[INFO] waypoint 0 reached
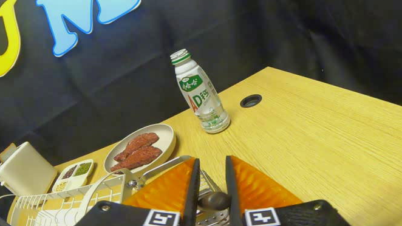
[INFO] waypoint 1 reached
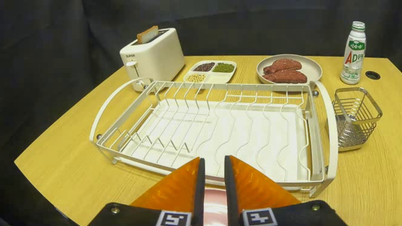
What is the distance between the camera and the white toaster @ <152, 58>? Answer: Approx. 52.8 cm.
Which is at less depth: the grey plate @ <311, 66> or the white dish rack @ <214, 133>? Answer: The white dish rack.
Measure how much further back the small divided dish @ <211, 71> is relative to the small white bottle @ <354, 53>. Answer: Approx. 25.2 cm.
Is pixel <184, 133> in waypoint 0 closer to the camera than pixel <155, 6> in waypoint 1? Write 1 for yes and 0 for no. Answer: 1
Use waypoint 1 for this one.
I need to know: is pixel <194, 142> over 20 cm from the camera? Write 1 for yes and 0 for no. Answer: 1
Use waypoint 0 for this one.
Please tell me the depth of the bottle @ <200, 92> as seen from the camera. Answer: Approx. 34.6 cm.
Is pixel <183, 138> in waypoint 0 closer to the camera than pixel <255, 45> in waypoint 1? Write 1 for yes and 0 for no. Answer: 1
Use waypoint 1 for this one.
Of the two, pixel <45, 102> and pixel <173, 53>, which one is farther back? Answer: Pixel <45, 102>.
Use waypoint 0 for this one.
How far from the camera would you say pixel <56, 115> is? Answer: Approx. 56.1 cm.
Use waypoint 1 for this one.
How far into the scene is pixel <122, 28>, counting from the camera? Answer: Approx. 81.9 cm.
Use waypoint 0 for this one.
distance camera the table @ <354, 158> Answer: Approx. 18.4 cm.
